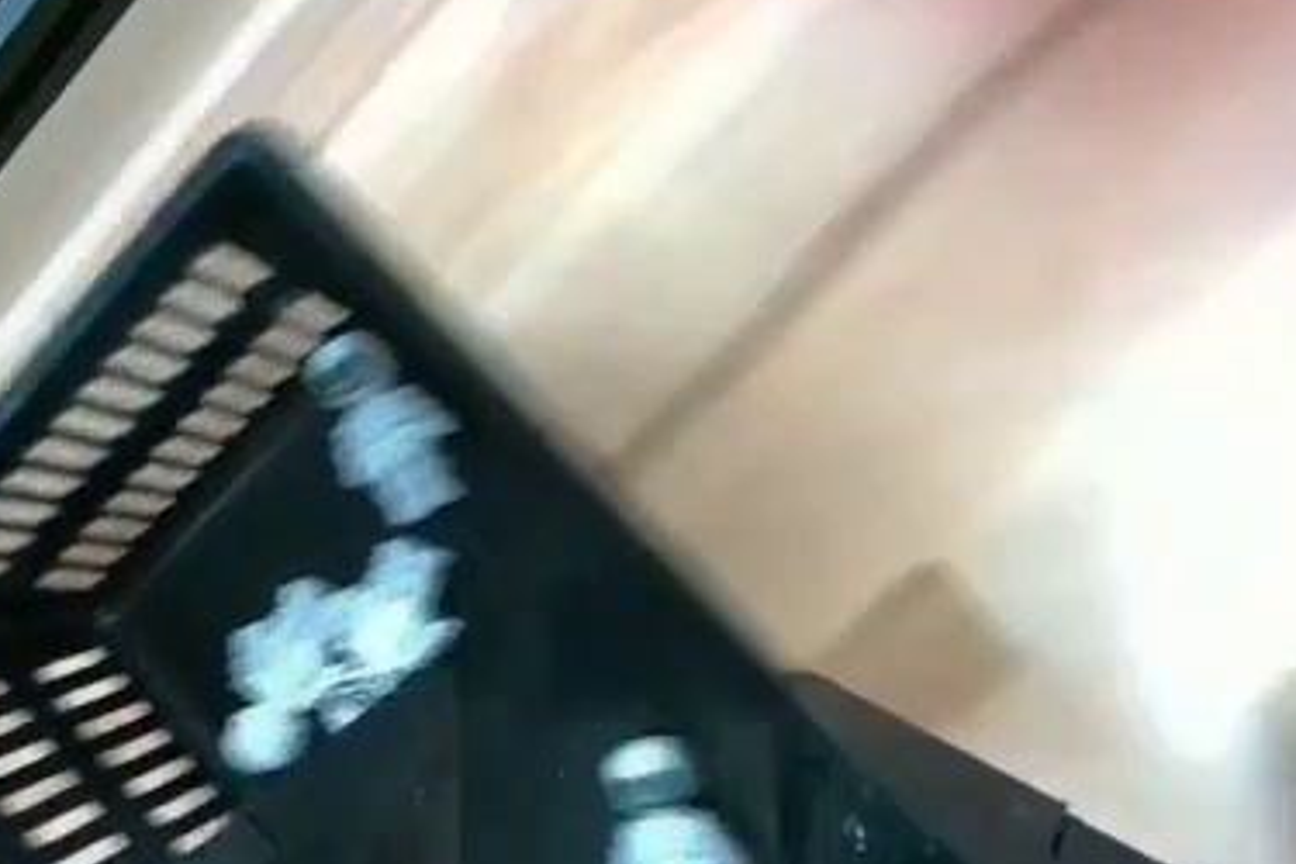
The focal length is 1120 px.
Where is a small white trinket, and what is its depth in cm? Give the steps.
Position in the image: (388, 457)
Edge pixels: (308, 357), (446, 503)
Size in the image = √((446 - 308)² + (503 - 357)²) = 201 px
Physical size ≈ 3.7 cm
Depth = focal length · physical size / size in the image = 1120 · 3.7 / 201 = 20.6 cm
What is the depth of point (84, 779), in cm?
19.7
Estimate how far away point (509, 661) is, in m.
0.203
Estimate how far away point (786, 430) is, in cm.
19.3
